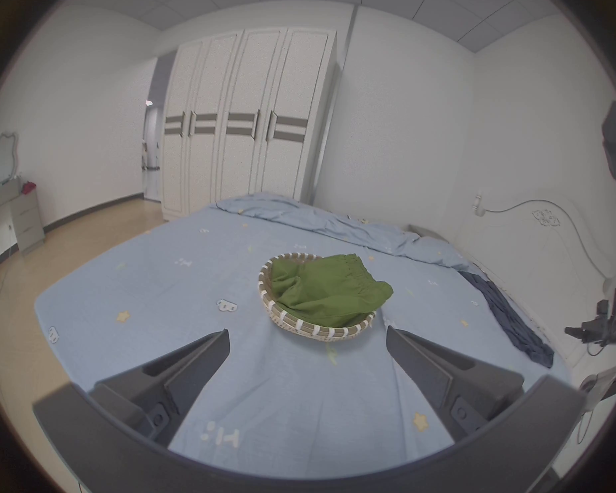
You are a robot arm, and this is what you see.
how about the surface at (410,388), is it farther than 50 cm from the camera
No.
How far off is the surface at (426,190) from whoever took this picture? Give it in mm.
1641
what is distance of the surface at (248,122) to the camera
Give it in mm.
1174
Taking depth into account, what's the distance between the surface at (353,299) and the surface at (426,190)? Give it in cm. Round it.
194
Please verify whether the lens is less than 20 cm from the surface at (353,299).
No.
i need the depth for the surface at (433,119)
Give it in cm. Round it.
132
